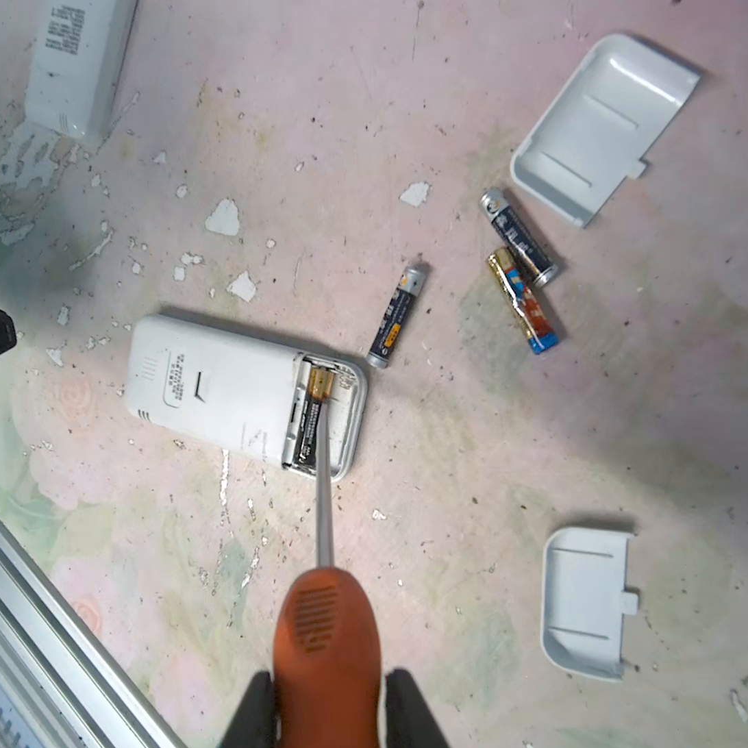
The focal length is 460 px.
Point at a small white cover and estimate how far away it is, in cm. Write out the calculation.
Location: (603, 128)
Opposite edges: (559, 92), (644, 155)
Size in pixels = √((644 − 559)² + (155 − 92)²) = 106 px
Actual size ≈ 3.9 cm
Distance from the camera = focal length × actual size / size in pixels = 460 × 3.9 / 106 = 16.9 cm
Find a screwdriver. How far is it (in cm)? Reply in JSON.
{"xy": [325, 642], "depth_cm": 8.9}
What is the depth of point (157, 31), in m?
0.252
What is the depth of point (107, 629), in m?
0.296
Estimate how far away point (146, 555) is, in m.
0.279
